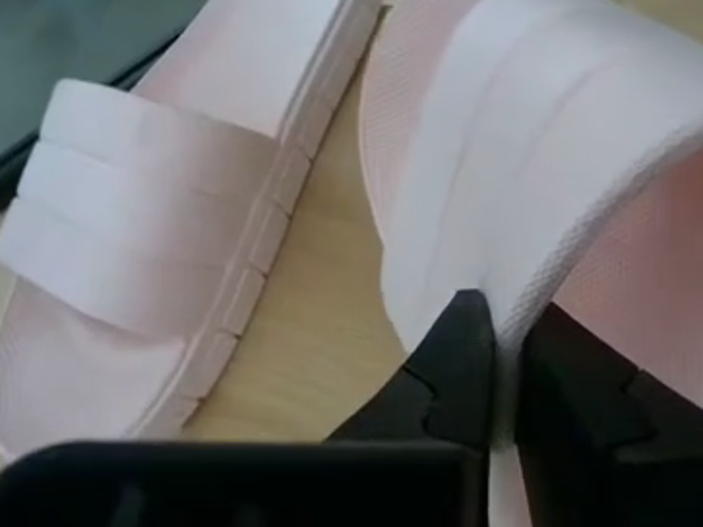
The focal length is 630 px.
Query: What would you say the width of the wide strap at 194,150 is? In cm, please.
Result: 2.4 cm or so.
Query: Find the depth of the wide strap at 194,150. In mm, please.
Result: Somewhere near 215 mm.
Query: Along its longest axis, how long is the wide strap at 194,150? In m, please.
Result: 0.086 m or so.
